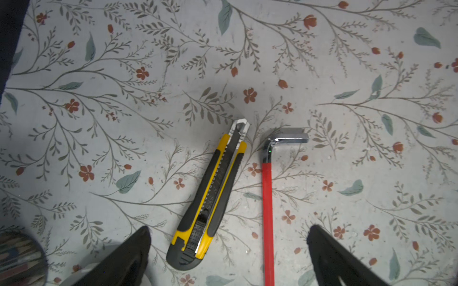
Along the camera's viewing axis, the yellow knife near (x=213, y=195) is 0.170 meters out.
The estimated width of the yellow knife near (x=213, y=195) is 0.035 meters.
